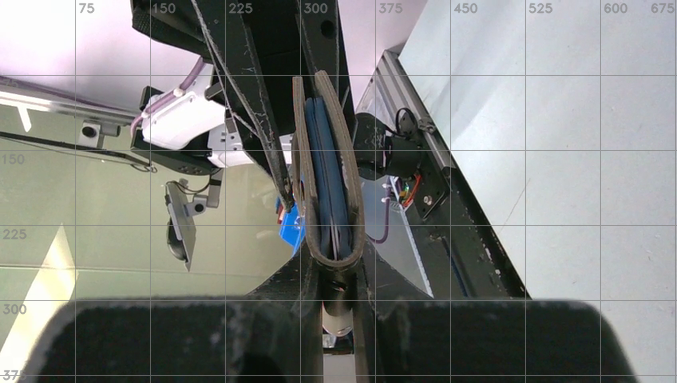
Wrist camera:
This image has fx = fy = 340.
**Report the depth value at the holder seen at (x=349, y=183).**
0.10 m

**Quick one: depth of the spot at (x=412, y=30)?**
0.65 m

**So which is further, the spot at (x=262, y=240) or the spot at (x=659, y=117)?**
the spot at (x=262, y=240)

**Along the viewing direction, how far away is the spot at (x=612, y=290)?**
0.28 m

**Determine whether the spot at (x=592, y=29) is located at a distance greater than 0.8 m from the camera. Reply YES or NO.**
NO

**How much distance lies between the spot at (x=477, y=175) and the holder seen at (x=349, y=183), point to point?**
0.39 m

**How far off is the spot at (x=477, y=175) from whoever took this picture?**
0.45 m

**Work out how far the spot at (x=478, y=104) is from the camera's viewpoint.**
0.46 m

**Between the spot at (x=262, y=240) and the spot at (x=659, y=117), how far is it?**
1.53 m

